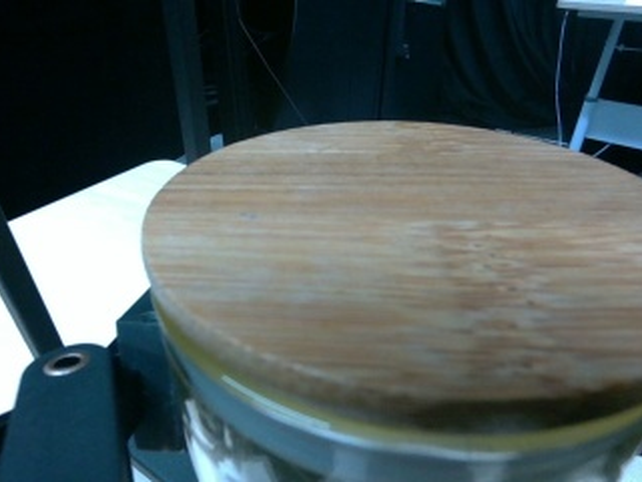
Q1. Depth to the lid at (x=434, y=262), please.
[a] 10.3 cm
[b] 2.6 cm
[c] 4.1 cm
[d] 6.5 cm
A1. d

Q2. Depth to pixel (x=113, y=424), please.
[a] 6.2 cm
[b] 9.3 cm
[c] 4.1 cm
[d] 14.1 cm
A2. a

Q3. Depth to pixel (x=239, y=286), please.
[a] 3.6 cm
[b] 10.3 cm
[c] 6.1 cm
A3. c

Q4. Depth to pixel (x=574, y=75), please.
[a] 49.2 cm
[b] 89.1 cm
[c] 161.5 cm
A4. c

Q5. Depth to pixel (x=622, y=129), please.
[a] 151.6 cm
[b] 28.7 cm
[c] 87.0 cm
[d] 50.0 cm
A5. a

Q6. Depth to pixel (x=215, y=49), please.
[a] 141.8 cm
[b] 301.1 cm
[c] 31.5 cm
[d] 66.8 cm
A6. a

